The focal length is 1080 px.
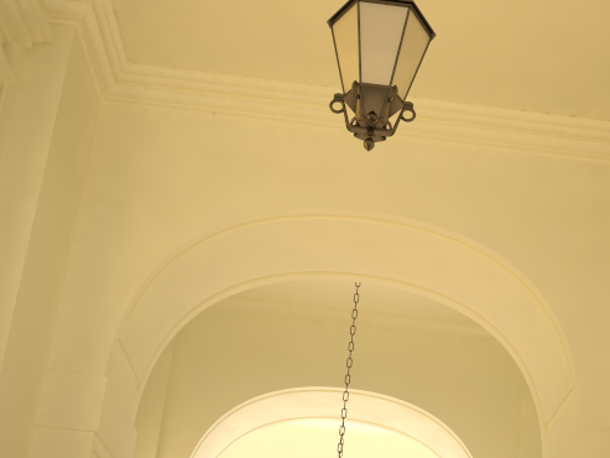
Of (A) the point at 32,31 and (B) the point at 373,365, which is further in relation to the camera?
(B) the point at 373,365

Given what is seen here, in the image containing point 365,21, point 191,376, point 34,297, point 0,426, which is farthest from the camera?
point 191,376

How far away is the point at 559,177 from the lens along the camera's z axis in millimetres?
8942

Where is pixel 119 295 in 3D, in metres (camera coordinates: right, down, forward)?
(-1.41, 0.52, 8.48)

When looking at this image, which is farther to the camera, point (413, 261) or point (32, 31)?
point (413, 261)

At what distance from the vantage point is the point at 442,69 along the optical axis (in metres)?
8.66

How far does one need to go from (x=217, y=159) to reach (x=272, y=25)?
119cm

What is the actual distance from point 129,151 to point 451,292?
3.01 m

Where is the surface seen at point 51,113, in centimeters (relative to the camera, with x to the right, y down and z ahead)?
(-177, -79, 802)

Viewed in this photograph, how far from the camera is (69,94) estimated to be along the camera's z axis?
8.32 meters

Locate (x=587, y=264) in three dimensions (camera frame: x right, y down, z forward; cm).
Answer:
(226, 27, 859)

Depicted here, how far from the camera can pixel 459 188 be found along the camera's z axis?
8.90 meters

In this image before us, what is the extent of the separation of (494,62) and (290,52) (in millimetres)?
1581

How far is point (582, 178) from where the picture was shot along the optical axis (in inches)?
352

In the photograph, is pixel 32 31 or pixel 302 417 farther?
pixel 302 417

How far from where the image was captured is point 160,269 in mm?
8671

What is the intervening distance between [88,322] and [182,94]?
80.4 inches

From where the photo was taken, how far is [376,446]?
17.8m

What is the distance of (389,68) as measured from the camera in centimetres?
496

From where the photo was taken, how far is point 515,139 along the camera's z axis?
899cm

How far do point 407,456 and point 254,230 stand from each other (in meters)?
9.69

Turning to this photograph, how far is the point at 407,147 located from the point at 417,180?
0.30 metres

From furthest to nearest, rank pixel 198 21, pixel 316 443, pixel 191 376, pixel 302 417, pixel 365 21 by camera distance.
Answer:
pixel 316 443
pixel 302 417
pixel 191 376
pixel 198 21
pixel 365 21
